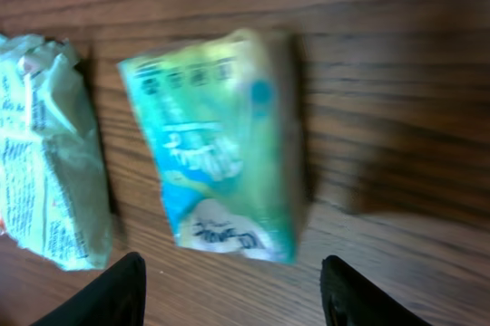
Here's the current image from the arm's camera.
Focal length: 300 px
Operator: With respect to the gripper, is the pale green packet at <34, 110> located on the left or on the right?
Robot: Left.
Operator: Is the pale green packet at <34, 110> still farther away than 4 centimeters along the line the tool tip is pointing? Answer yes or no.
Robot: Yes.
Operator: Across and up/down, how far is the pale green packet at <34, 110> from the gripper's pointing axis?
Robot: Left 8.9 centimeters; up 3.9 centimeters.
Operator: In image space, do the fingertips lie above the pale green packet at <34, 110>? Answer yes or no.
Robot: No.
